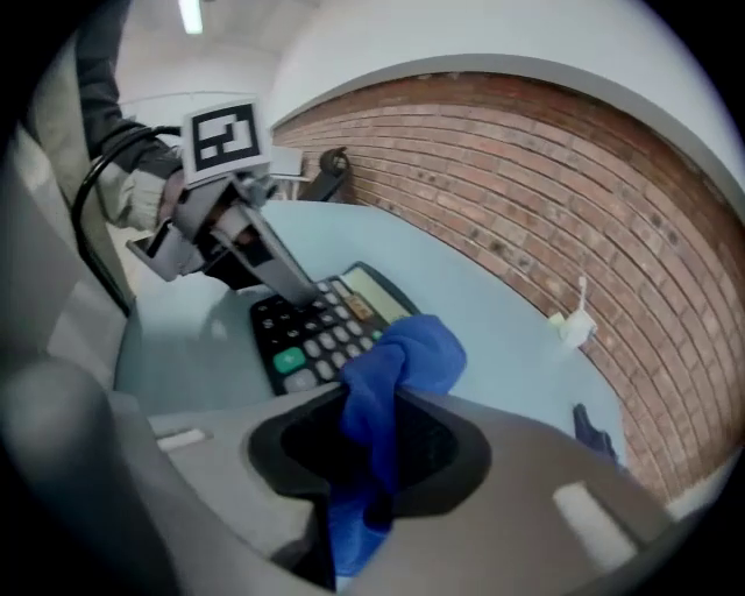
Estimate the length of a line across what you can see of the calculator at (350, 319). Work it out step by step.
True size ≈ 15.3 cm
Opposite edges: (260, 355), (407, 297)
Size in the image = √((407 − 260)² + (355 − 297)²) = 158 px
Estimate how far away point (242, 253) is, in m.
0.114
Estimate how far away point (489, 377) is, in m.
0.196
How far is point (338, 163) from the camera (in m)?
0.908
